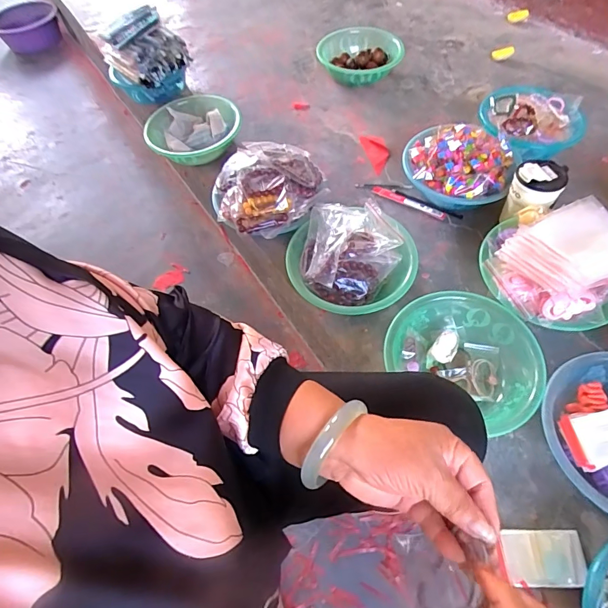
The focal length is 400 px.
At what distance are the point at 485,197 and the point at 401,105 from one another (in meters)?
0.477

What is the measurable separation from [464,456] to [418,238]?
2.091 ft

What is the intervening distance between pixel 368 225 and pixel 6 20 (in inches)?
95.78

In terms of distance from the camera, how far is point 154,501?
23.0 centimetres

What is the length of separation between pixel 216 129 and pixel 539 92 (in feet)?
2.594

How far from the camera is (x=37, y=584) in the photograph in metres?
0.170

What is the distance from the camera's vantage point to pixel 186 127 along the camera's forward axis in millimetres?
1112

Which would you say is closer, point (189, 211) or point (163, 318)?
point (163, 318)

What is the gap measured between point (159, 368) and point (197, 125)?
39.92 inches

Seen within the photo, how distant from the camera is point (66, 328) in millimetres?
216

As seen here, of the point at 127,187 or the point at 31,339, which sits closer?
the point at 31,339

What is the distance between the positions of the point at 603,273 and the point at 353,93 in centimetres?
83.1

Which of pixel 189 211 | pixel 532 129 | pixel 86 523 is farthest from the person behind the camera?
pixel 189 211

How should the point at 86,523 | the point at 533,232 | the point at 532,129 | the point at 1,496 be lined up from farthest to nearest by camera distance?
the point at 532,129 > the point at 533,232 > the point at 86,523 > the point at 1,496

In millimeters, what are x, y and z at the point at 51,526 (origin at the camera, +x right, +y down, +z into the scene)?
(-117, 103, 186)

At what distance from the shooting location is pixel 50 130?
1.550 metres

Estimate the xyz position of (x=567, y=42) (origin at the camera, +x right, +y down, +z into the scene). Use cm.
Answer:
(80.0, -79.4, 121.8)

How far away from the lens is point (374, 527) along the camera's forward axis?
0.740 m

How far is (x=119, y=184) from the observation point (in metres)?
1.351

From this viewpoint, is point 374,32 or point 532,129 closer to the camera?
point 532,129

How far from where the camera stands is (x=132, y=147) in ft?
4.882

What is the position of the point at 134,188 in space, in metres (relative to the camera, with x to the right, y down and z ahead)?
(-0.561, -0.383, 1.331)

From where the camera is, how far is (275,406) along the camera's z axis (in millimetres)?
332
